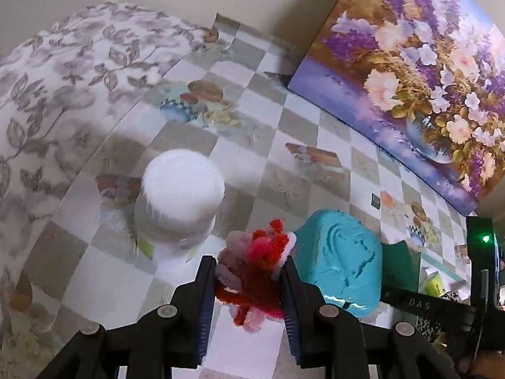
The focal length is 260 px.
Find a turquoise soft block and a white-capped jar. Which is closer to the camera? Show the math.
Turquoise soft block: at (337, 253), depth ≈ 18.5 cm
White-capped jar: at (179, 200), depth ≈ 14.3 cm
Comparison: 14.3 < 18.5
Closer: white-capped jar
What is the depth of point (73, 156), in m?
0.230
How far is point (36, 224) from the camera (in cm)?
18.4
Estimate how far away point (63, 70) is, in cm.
27.5
